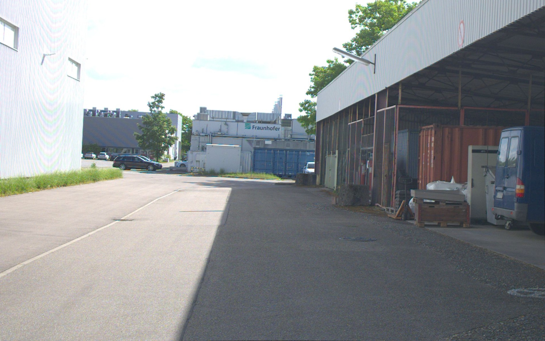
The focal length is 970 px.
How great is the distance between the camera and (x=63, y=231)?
19.8 meters

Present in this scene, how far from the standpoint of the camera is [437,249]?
17.3m

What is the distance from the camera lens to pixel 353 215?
89.2 ft

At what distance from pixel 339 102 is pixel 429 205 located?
27905mm

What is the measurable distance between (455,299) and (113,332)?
14.0 ft

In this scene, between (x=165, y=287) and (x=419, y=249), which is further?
(x=419, y=249)

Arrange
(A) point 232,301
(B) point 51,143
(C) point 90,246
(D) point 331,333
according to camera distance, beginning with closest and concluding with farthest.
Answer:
(D) point 331,333 → (A) point 232,301 → (C) point 90,246 → (B) point 51,143

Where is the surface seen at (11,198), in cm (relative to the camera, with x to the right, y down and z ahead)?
(-762, 93, 2863)

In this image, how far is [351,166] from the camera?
46912 mm

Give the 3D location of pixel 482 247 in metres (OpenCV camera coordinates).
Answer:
(3.88, 1.45, 17.81)

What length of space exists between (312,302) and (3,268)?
470 centimetres

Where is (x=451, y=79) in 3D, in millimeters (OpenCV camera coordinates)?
(7900, -3788, 42598)

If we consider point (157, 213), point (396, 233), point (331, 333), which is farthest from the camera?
point (157, 213)

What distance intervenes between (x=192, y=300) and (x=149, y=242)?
7.11m

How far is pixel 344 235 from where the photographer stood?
1979 centimetres

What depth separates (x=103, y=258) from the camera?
14564mm

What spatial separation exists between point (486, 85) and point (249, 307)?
114ft

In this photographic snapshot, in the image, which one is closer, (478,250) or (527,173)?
(478,250)

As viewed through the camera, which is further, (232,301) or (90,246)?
(90,246)

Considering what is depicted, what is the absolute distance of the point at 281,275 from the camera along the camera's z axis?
12954 mm

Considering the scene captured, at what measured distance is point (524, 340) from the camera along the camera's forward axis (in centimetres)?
852

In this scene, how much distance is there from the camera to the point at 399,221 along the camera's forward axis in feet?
82.3

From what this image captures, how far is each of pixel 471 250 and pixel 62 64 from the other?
118 feet
